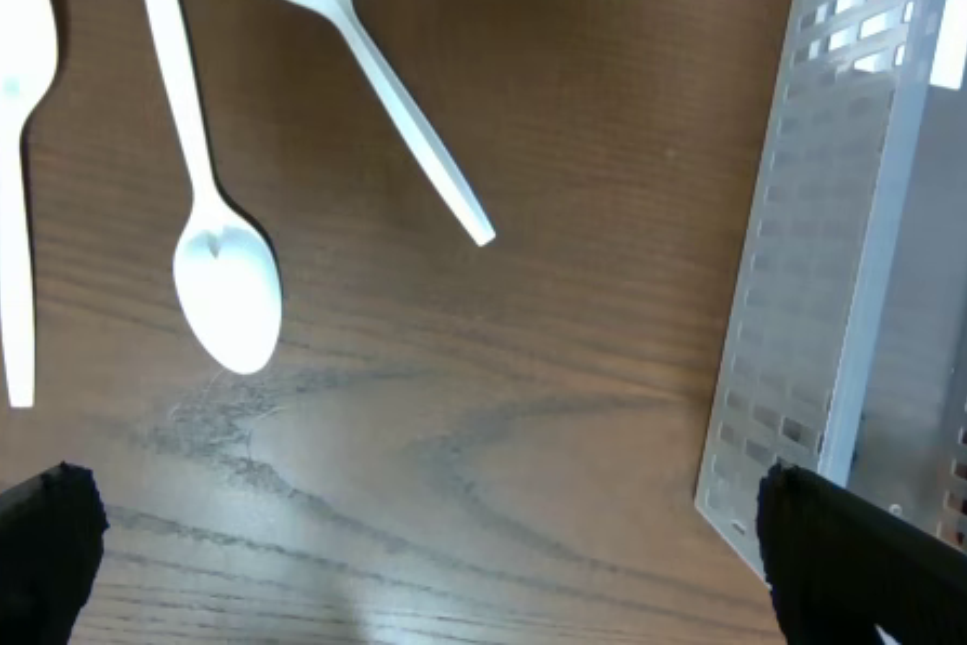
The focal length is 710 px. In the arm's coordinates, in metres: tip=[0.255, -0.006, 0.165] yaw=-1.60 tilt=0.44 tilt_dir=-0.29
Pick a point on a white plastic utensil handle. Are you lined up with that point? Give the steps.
White plastic utensil handle: pixel (16, 254)
Where the gripper would land: (365, 330)
Error right in the image ≈ -0.128 m
Error up in the image ≈ 0.028 m
Image right, in the arm's axes = (cos(yaw), sin(yaw)) = (cos(-1.60), sin(-1.60)) = (-0.029, -1.000)
Image up, in the arm's axes = (-sin(yaw), cos(yaw)) = (1.000, -0.029)
Move = error right × image right + error up × image up = -0.128 × (-0.029, -1.000) + 0.028 × (1.000, -0.029) = (0.032, 0.127) m
Target = tip + move = (0.255, -0.006) + (0.032, 0.127) = (0.287, 0.121) m
Length of the move = √(0.032² + 0.127²) = 0.131 m
Lined up (within 0.02 m)? 0.131 ≥ 0.02, so no
